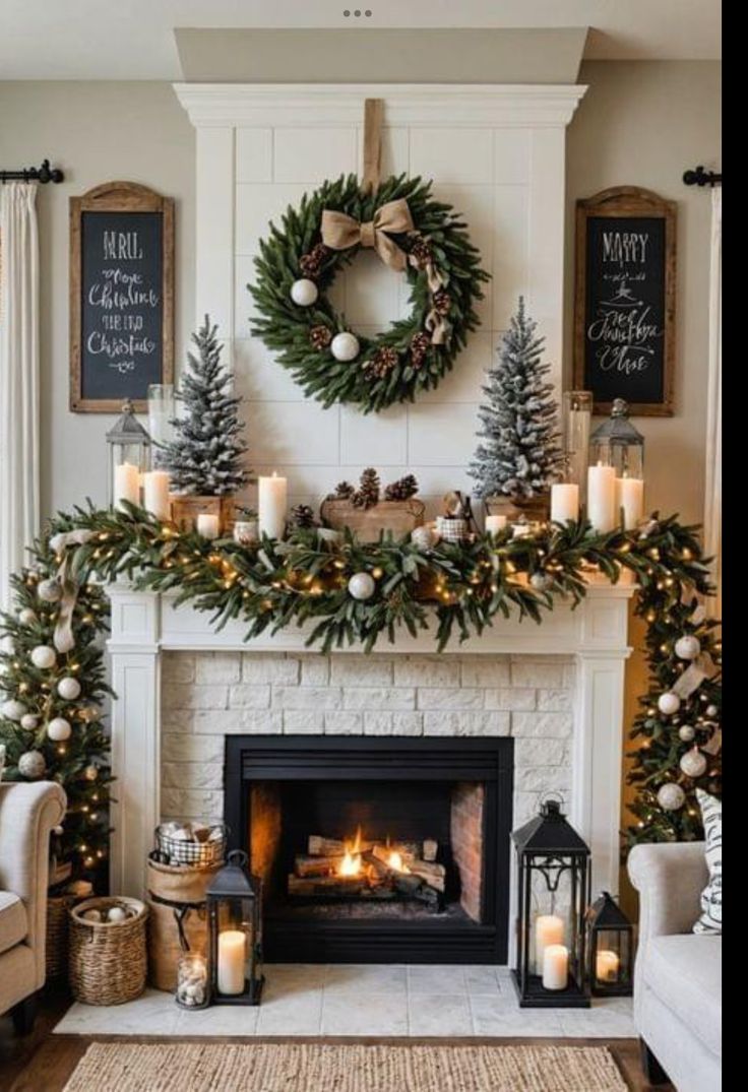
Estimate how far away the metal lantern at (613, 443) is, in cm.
380.7
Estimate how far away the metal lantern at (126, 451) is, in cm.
382.2
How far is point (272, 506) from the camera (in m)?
3.619
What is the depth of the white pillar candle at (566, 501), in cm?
362.1
